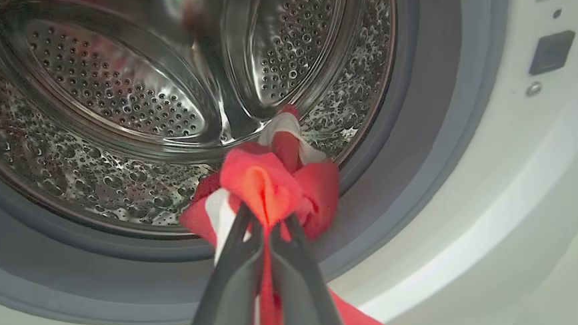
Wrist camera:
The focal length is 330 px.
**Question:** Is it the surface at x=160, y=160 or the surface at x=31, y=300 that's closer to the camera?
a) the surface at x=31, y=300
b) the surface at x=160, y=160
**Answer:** a) the surface at x=31, y=300

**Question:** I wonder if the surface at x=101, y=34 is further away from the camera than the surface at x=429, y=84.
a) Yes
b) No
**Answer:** a) Yes

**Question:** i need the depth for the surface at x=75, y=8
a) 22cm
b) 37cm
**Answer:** b) 37cm

